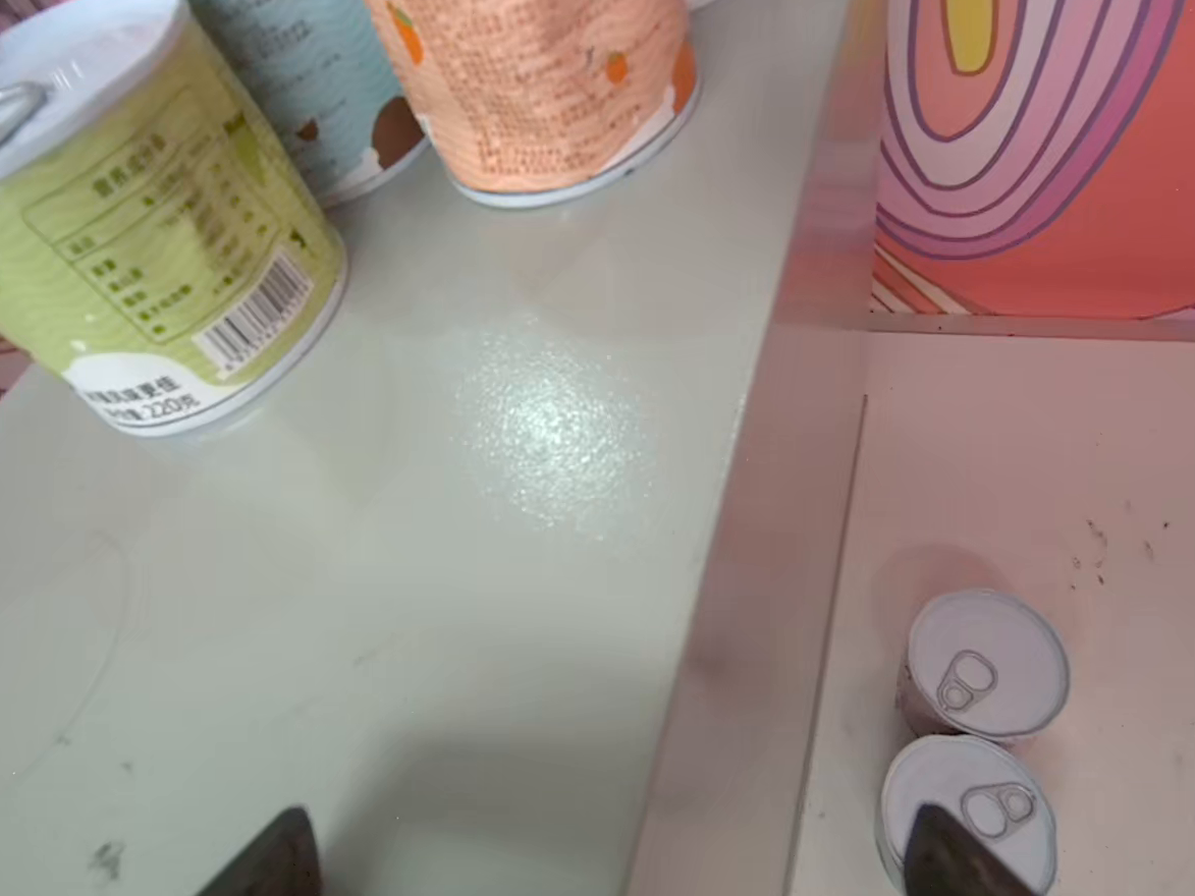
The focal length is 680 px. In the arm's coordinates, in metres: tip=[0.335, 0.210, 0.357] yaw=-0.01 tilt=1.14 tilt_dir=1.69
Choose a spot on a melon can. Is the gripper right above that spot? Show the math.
Melon can: pixel (86, 187)
Spot straight below the gripper: (592, 845)
Error right in the image ≈ -0.080 m
Error up in the image ≈ 0.096 m
Image right, in the arm's axes = (cos(yaw), sin(yaw)) = (cos(-0.01), sin(-0.01)) = (1.000, -0.010)
Image up, in the arm's axes = (-sin(yaw), cos(yaw)) = (0.010, 1.000)
Move = error right × image right + error up × image up = -0.080 × (1.000, -0.010) + 0.096 × (0.010, 1.000) = (-0.079, 0.097) m
New position = tip + move = (0.335, 0.210) + (-0.079, 0.097) = (0.256, 0.307) m
Length of the move = √((-0.079)² + 0.097²) = 0.125 m
Lined up (within 0.02 m)? 0.125 ≥ 0.02, so no
